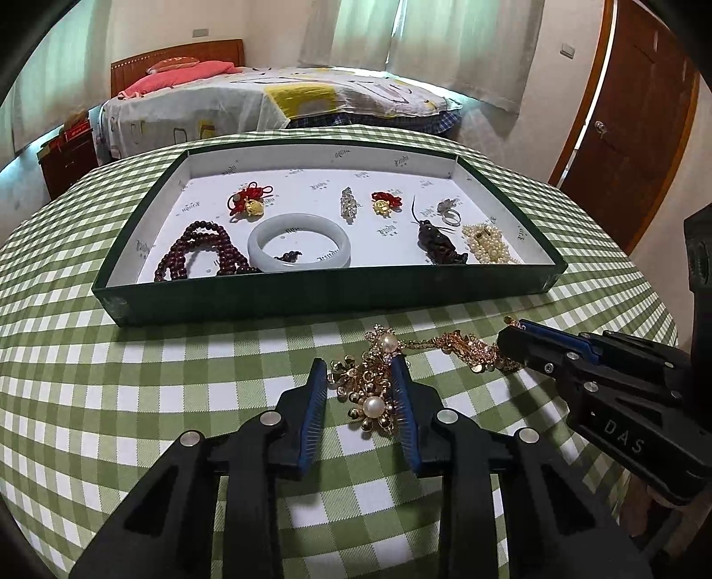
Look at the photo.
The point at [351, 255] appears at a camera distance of 19.0cm.
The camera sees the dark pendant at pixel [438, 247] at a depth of 19.8cm.
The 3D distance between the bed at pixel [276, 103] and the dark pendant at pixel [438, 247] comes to 50.0cm.
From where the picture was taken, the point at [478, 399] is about 13.2cm away.
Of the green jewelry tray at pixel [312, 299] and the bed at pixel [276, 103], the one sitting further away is the bed.
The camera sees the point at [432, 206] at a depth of 26.3cm.
